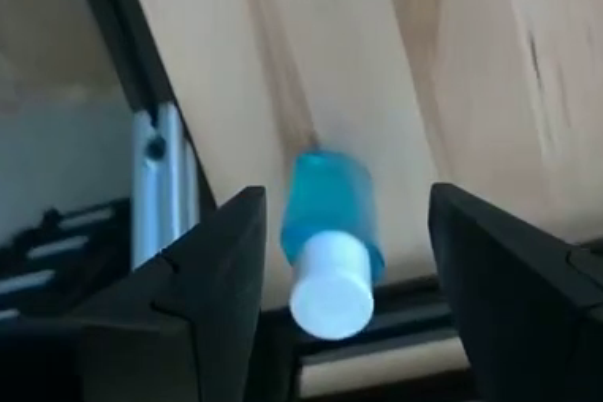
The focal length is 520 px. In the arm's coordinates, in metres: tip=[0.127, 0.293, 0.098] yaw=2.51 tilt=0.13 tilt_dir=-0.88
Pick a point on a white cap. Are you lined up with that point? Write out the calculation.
White cap: at (331, 293)
Going straight down, the gripper lands at: (369, 80)
Offset right in the image ≈ -0.007 m
Offset up in the image ≈ -0.043 m
Image right, in the arm's axes = (cos(yaw), sin(yaw)) = (cos(2.51), sin(2.51)) = (-0.807, 0.590)
Image up, in the arm's axes = (-sin(yaw), cos(yaw)) = (-0.590, -0.807)
Move = offset right · image right + offset up · image up = -0.007 · (-0.807, 0.590) + (-0.043) · (-0.590, -0.807) = (0.031, 0.031) m
Target = tip + move = (0.127, 0.293) + (0.031, 0.031) = (0.158, 0.324) m
Length of the move = √(0.031² + 0.031²) = 0.044 m
Lined up (within 0.02 m)? 0.044 ≥ 0.02, so no
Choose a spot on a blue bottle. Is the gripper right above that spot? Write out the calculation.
Blue bottle: at (328, 233)
Going straight down, the gripper lands at: (369, 80)
Offset right in the image ≈ -0.010 m
Offset up in the image ≈ -0.035 m
Image right, in the arm's axes = (cos(yaw), sin(yaw)) = (cos(2.51), sin(2.51)) = (-0.807, 0.590)
Image up, in the arm's axes = (-sin(yaw), cos(yaw)) = (-0.590, -0.807)
Move = offset right · image right + offset up · image up = -0.010 · (-0.807, 0.590) + (-0.035) · (-0.590, -0.807) = (0.029, 0.022) m
Target = tip + move = (0.127, 0.293) + (0.029, 0.022) = (0.156, 0.315) m
Length of the move = √(0.029² + 0.022²) = 0.036 m
Lined up (within 0.02 m)? 0.036 ≥ 0.02, so no
